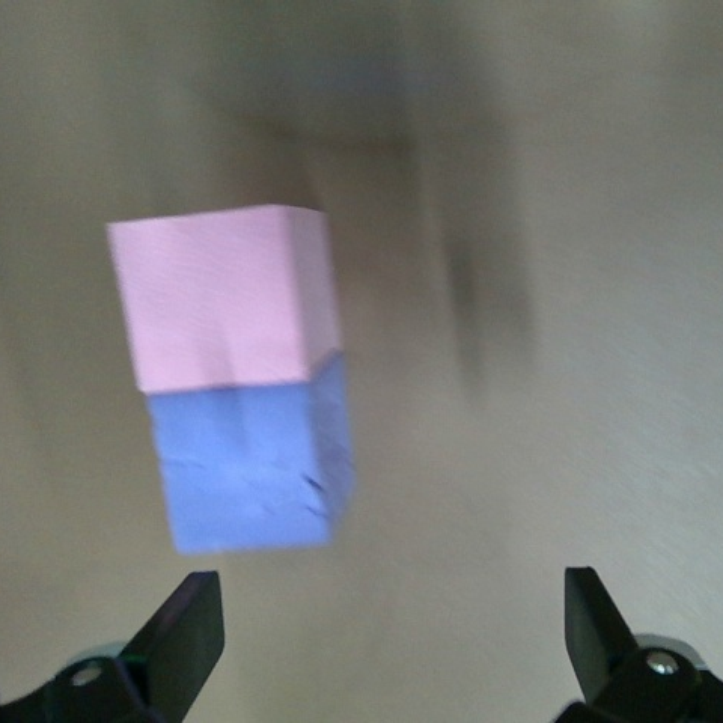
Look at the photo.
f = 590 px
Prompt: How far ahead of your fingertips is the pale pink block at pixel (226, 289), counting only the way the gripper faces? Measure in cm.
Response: ~4.3 cm

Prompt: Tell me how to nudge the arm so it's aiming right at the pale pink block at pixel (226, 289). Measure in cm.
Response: left by 5.8 cm, up by 8.0 cm

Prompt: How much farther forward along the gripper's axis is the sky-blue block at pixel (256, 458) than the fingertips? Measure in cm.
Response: ~4.8 cm

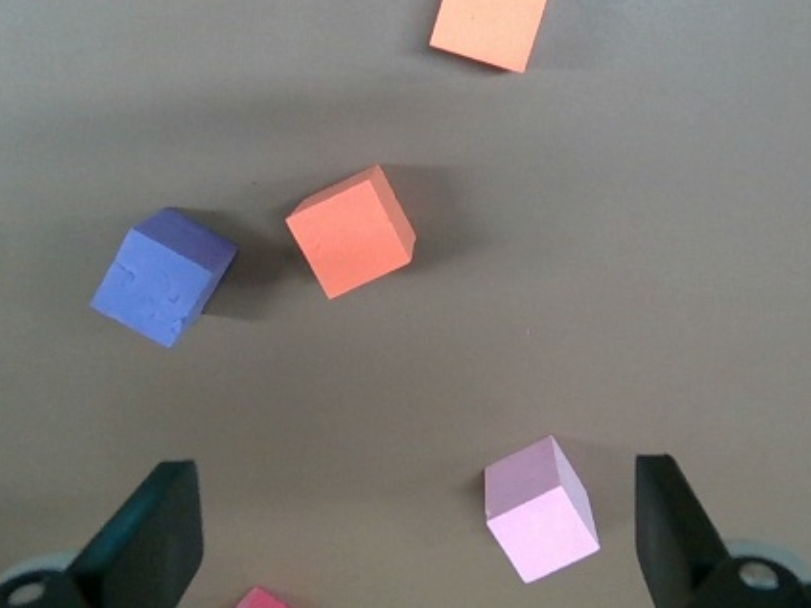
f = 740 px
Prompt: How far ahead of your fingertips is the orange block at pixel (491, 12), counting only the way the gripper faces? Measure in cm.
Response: ~28.6 cm

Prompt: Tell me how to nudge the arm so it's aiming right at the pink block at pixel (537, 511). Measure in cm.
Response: right by 6.2 cm, down by 19.5 cm

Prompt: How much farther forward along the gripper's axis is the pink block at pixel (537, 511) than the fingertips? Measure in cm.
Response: ~32.3 cm

